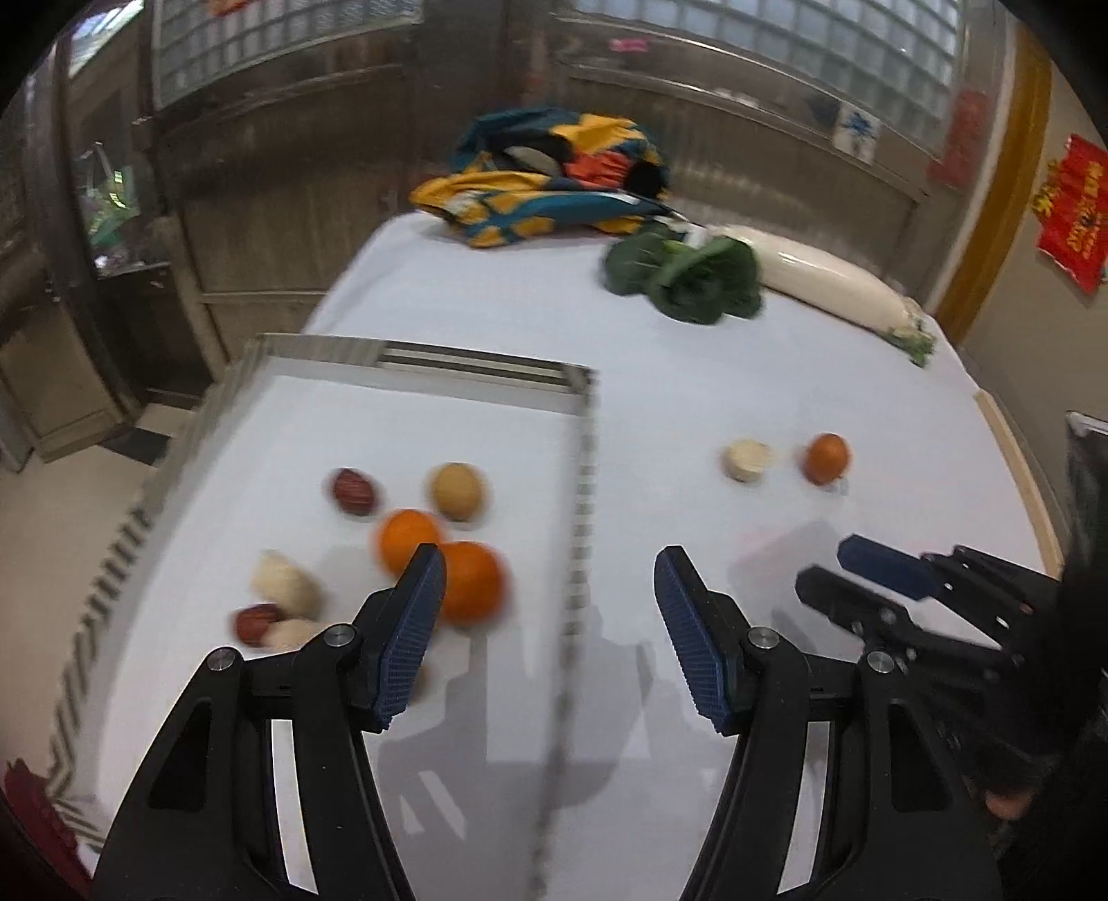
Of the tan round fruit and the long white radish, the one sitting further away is the long white radish.
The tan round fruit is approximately 2.8cm in width.
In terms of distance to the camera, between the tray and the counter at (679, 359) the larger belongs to the counter.
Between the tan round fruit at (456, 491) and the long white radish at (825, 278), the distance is 45.9cm.
